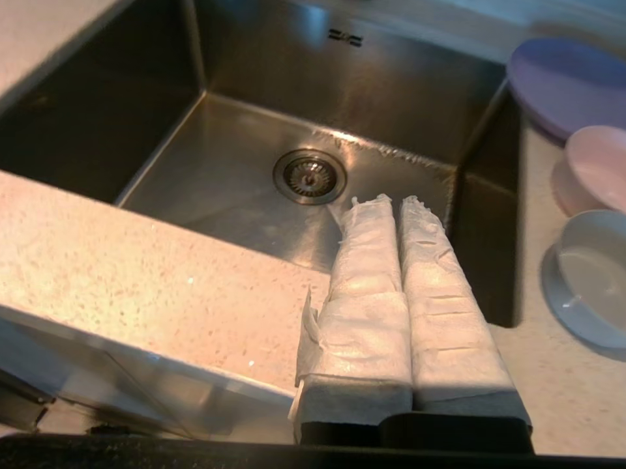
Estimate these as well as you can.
| lilac plate (x, y) | (585, 85) |
| Euclidean the spot at pixel (583, 123)–the pale pink bowl at (624, 170) | 9 centimetres |
| true distance the grey-white bowl at (624, 287) to the spot at pixel (184, 280) | 38 centimetres |
